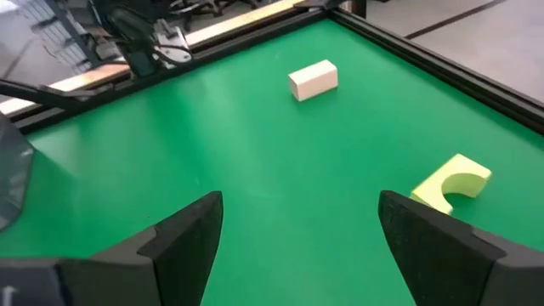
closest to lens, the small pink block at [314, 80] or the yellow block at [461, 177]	yellow block
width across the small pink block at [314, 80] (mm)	38
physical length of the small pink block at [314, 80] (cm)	7
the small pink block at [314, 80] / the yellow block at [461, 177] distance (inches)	8
